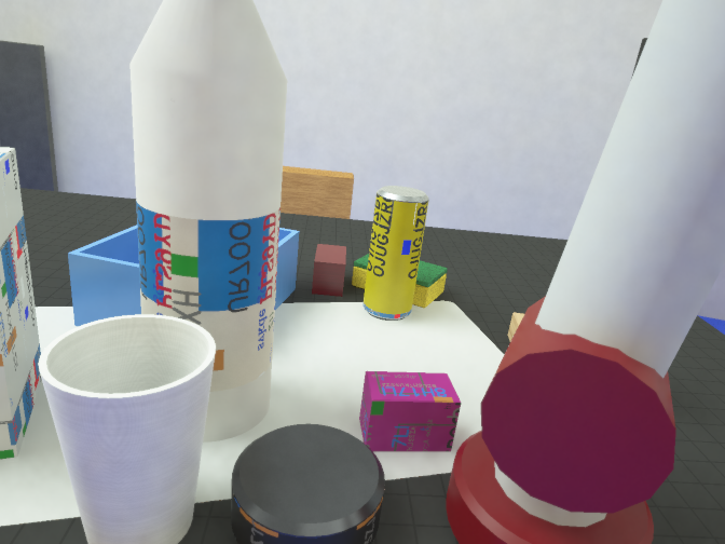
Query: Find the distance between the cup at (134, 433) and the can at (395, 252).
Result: 33.5 centimeters
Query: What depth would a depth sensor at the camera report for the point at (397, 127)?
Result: 279.4 centimeters
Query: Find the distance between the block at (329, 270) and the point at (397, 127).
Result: 234.1 centimeters
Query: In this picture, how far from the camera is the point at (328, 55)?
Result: 275.5 centimeters
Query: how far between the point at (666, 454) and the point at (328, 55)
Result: 281.7 centimeters
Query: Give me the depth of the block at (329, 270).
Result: 59.1 centimeters
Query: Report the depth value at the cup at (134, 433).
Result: 23.1 centimeters
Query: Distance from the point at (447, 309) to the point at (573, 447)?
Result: 35.9 centimeters
